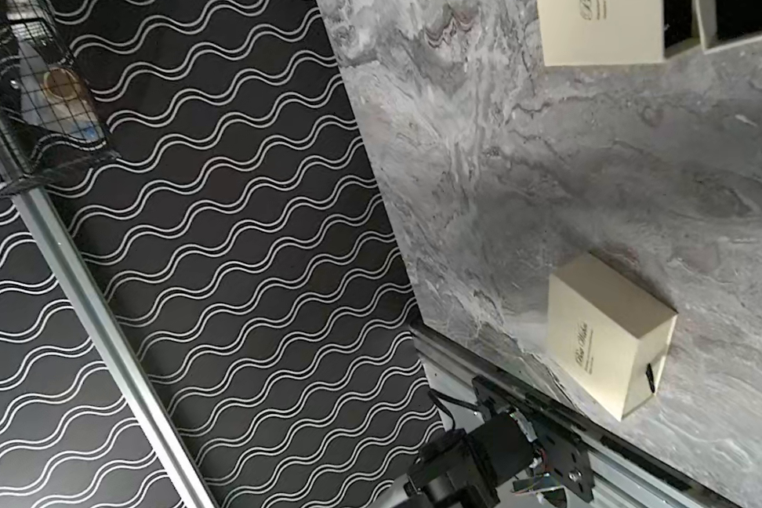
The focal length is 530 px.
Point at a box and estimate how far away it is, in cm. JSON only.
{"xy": [607, 322], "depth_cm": 33.9}
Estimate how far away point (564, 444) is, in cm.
51.8
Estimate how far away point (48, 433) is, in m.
0.66
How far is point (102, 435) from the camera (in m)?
0.68
